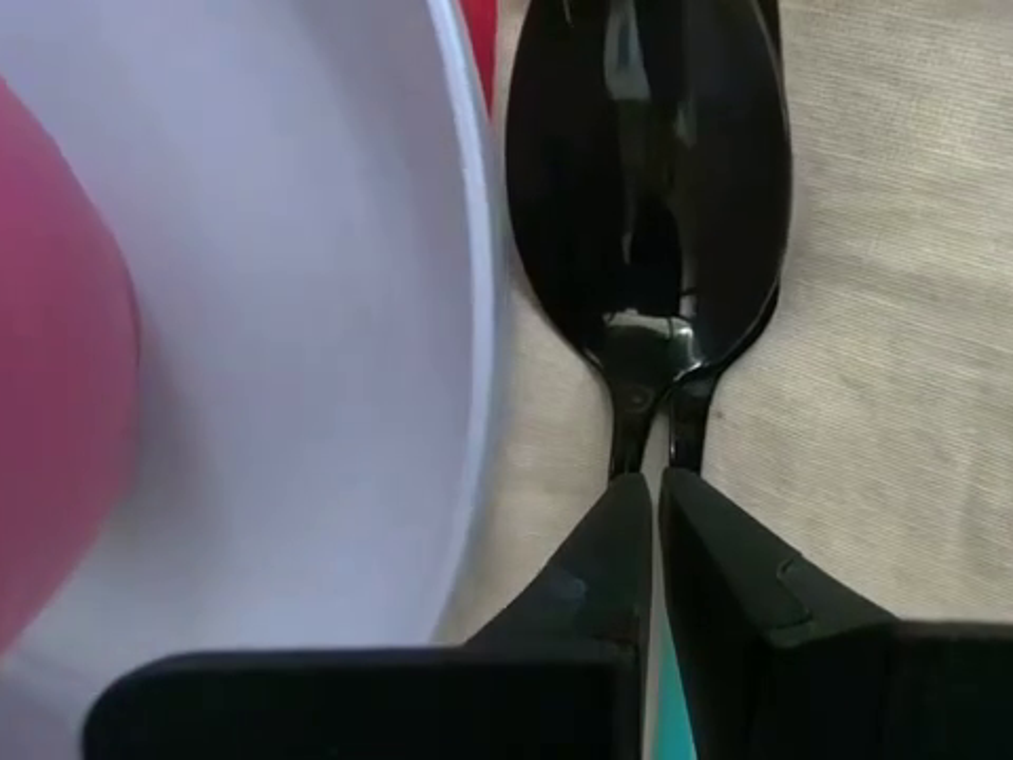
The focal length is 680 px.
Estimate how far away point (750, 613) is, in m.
0.061
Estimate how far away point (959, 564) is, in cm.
10.3
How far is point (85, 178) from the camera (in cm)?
13.8
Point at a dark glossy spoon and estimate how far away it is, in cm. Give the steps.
Position in the image: (646, 96)
Opposite edges: (515, 238), (784, 238)
Apparent size = 784 - 515 = 269 px
Real size ~ 4.3 cm
Depth = focal length * real size / apparent size = 680 * 4.3 / 269 = 10.9 cm
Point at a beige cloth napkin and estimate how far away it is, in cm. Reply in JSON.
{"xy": [980, 433], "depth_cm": 10.1}
